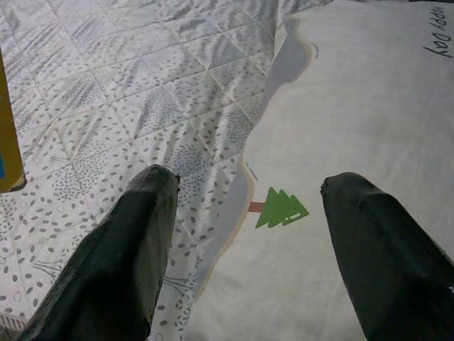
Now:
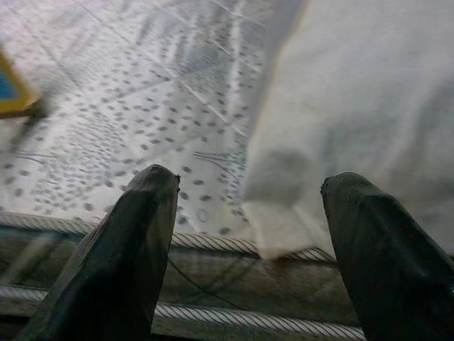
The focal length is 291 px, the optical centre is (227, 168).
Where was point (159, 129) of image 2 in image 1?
hidden
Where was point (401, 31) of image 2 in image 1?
[277, 304]
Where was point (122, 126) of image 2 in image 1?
hidden
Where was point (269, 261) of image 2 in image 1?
out of view
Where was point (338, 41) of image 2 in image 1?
[246, 285]
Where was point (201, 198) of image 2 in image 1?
[161, 323]
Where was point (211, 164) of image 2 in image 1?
[173, 289]
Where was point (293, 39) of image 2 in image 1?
[226, 255]
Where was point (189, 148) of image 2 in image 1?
hidden
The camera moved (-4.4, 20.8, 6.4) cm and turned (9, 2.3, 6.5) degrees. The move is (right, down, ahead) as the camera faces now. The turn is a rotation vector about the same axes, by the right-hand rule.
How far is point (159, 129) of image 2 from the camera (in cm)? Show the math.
In image 1: hidden, so can't triangulate
Depth by eye ≈ 28.2 cm
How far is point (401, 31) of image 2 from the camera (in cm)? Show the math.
In image 1: (277, 304)
Lens distortion: small
Without the rotation = (277, 304) rotated by (-9, -2.3, -6.5) degrees = (288, 356)
Disparity in y = 356 - 31 = 325 px
Pixels from centre = 356 - 168 = 188 px
Depth = (focal length × move down - pixels from centre × move ahead) / disparity = (291 × 20.8 - 188 × 6.4) / 325 = (6052.8 - 1203.2) / 325 = 4849.6 / 325 = 14.9 cm
